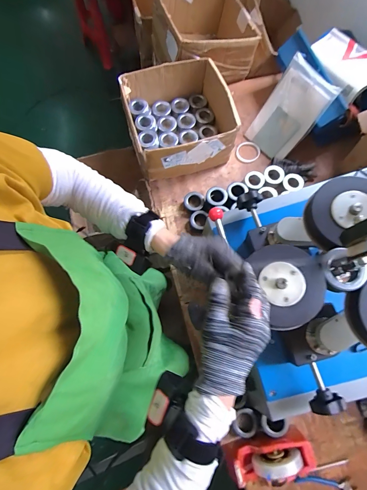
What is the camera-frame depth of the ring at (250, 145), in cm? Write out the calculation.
Edges: (235, 152), (260, 152)
Real span parallel to the image plane ≈ 9.6 cm
Span in the image = 260 - 235 = 25 px
Focal length ≈ 270 px
Depth = focal length · real span / span in the image = 270 · 9.6 / 25 = 103.7 cm
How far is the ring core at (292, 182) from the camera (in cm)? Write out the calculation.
Edges: (282, 182), (304, 182)
Real span parallel to the image plane ≈ 7.5 cm
Span in the image = 304 - 282 = 22 px
Depth = focal length · real span / span in the image = 270 · 7.5 / 22 = 92.0 cm
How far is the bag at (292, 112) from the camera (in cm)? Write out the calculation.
Edges: (318, 73), (259, 148)
Real span parallel to the image plane ≈ 32.6 cm
Span in the image = √((318 - 259)² + (148 - 73)²) = 95 px
Depth = focal length · real span / span in the image = 270 · 32.6 / 95 = 92.7 cm
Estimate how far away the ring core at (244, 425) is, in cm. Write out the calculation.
Edges: (244, 408), (244, 438)
Real span parallel to the image plane ≈ 8.2 cm
Span in the image = 438 - 408 = 30 px
Depth = focal length · real span / span in the image = 270 · 8.2 / 30 = 73.8 cm
